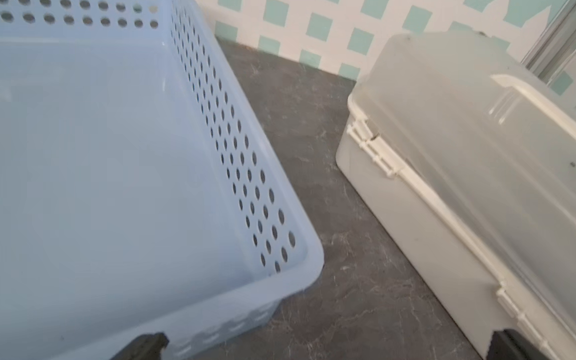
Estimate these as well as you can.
point 84,331 z distance from camera (mm): 204
point 10,186 camera depth (mm): 247
distant one of point 279,82, point 282,229: point 279,82
